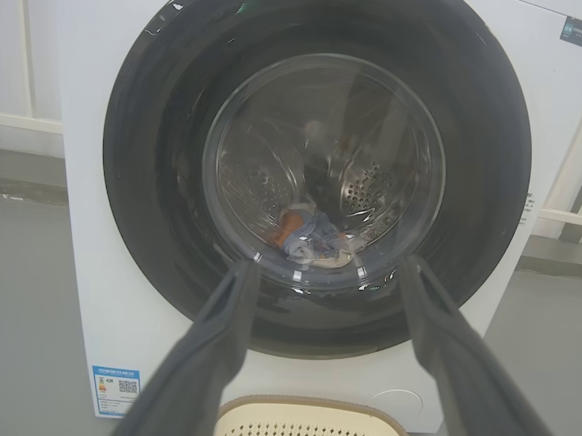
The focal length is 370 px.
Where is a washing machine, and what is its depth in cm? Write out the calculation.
Position in the image: (327, 92)
Edges: (68, 187), (548, 187)
Size in the image = 548 − 68 = 480 px
True size ≈ 57.2 cm
Depth = focal length × true size ÷ size in the image = 370 × 57.2 ÷ 480 = 44.1 cm
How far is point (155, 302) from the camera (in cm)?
47.1
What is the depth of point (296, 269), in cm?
51.3
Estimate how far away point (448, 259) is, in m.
0.466
